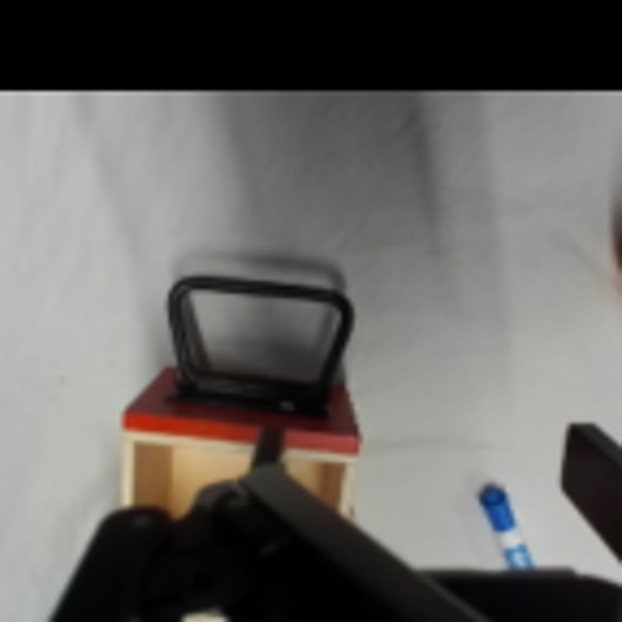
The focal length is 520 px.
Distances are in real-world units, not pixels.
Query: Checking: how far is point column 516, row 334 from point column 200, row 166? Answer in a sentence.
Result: A straight line from point column 516, row 334 to point column 200, row 166 would be 21.9 centimetres long.
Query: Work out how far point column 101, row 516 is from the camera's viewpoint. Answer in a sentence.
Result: The depth of point column 101, row 516 is 36.4 centimetres.
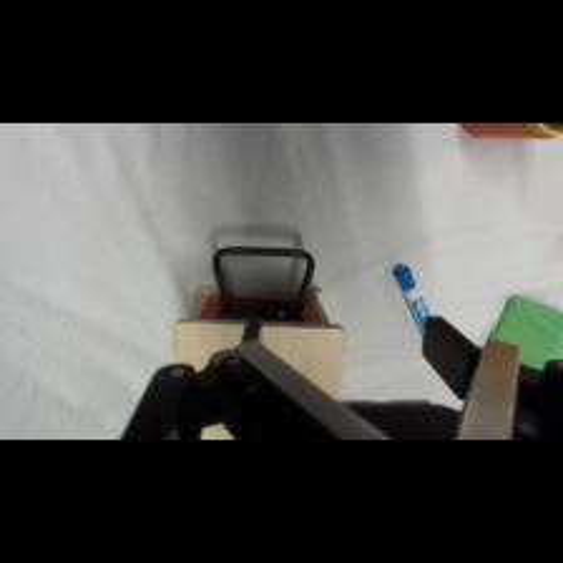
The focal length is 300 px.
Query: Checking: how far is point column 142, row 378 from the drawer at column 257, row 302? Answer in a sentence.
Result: A straight line from point column 142, row 378 to the drawer at column 257, row 302 would be 19.6 centimetres long.
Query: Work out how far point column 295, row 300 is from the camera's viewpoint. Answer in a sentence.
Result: The depth of point column 295, row 300 is 33.9 centimetres.
